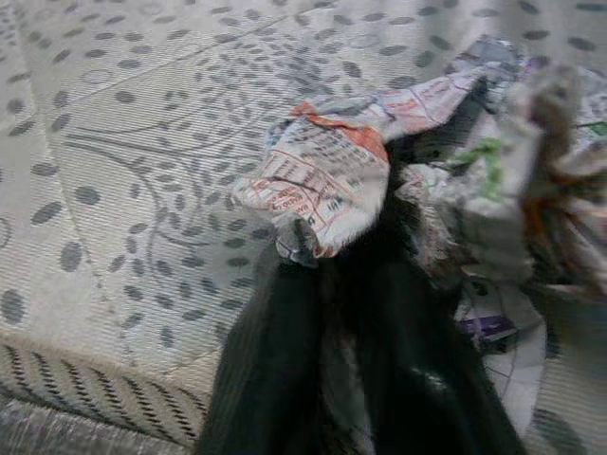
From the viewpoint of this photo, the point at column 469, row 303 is 9 centimeters away.
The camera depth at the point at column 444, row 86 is 9 centimeters.
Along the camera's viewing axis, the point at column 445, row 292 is 8 centimeters out.
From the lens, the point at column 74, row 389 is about 9 centimeters away.
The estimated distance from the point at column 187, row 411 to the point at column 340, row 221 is 5 centimeters.
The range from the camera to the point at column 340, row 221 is 8 centimeters.
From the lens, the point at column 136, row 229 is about 11 centimeters away.
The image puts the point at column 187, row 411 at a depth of 8 centimeters.
